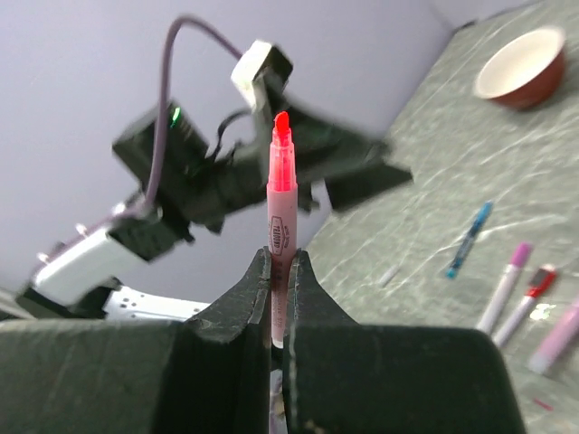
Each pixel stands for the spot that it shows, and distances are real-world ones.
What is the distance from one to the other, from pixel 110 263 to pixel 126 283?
373mm

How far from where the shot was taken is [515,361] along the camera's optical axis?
351 mm

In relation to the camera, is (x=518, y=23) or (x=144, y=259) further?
(x=518, y=23)

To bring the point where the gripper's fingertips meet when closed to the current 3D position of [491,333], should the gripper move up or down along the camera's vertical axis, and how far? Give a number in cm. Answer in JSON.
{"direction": "down", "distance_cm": 11.1}

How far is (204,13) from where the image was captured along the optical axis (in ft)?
2.226

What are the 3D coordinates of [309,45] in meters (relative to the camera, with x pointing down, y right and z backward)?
(-0.362, 0.029, -0.754)

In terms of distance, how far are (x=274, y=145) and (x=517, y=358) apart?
1.202ft

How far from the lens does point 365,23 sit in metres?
0.781

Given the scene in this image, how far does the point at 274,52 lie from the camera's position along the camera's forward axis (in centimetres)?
31.9

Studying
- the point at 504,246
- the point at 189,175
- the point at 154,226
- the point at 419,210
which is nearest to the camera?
the point at 189,175

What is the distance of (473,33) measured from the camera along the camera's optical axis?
2.488 feet

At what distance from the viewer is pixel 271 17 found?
0.718 meters

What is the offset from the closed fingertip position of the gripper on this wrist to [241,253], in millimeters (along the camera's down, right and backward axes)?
(69, -121, -663)

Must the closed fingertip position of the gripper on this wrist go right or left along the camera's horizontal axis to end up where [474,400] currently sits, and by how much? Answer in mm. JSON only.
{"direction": "right", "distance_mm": 20}

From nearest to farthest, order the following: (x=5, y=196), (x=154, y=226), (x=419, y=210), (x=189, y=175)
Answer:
(x=189, y=175)
(x=154, y=226)
(x=419, y=210)
(x=5, y=196)

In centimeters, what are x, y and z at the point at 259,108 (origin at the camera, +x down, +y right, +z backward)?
(-8.3, -2.9, -27.8)

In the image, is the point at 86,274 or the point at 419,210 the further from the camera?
the point at 419,210

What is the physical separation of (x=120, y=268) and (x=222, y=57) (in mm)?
478

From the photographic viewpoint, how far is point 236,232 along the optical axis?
79.8cm

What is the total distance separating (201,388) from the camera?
0.147ft

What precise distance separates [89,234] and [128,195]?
32.3cm

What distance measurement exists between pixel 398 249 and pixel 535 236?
0.204 m

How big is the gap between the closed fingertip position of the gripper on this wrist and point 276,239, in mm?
22

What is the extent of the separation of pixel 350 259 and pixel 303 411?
64.3 centimetres

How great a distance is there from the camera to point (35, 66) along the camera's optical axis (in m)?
0.613

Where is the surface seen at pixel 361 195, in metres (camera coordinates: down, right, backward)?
(-0.017, 0.059, -0.322)

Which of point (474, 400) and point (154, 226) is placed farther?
point (154, 226)
